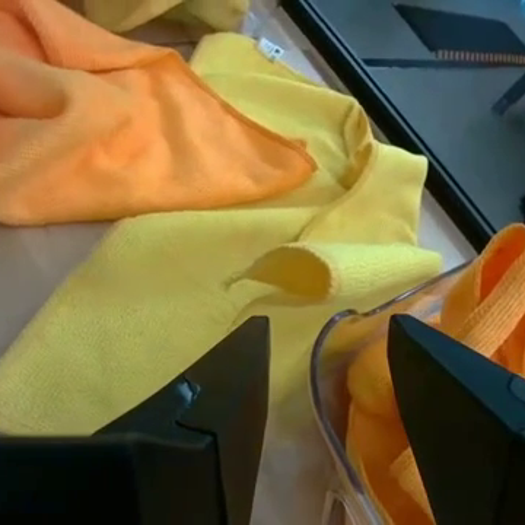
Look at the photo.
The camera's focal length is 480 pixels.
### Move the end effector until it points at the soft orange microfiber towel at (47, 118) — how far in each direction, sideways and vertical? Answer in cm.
Left 13.2 cm and up 3.9 cm.

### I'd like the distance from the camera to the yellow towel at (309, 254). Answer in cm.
17.1 cm.

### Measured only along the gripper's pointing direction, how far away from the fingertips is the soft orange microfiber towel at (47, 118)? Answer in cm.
14.3 cm.

